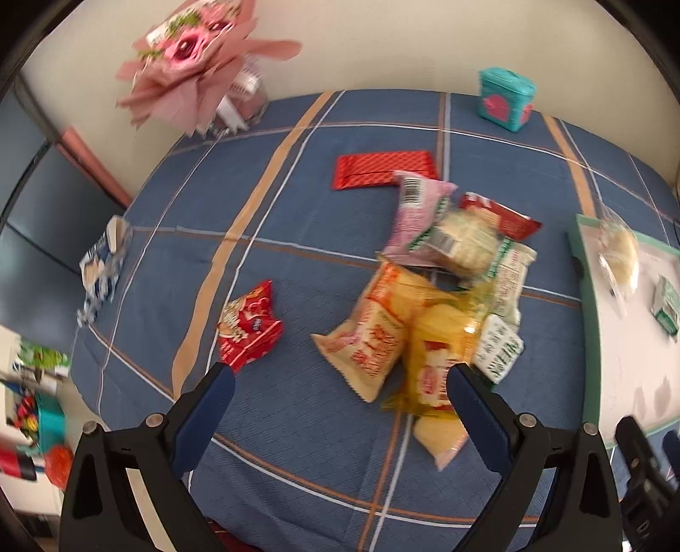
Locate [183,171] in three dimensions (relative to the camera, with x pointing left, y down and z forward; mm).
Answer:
(311, -241, 416)

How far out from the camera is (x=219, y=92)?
10.81 inches

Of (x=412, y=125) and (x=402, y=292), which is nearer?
(x=402, y=292)

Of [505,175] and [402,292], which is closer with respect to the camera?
[402,292]

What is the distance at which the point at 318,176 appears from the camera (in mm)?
305

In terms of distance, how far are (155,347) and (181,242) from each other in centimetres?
15.1

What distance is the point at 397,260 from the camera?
22.4 centimetres

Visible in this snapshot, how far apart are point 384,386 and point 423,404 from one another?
47mm

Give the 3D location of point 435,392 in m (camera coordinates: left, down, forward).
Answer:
(-0.059, 0.061, 0.143)

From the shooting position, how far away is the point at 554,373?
0.16 meters

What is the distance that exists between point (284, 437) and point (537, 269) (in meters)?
0.28

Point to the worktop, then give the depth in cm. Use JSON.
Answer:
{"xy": [298, 425], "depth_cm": 19.7}

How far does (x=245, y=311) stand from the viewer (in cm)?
20.2

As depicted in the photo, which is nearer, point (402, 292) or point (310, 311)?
point (402, 292)

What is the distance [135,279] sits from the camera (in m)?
0.32

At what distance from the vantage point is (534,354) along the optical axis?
173 millimetres

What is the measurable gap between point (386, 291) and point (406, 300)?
0.058ft

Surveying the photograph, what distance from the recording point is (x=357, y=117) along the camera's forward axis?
1.130 ft
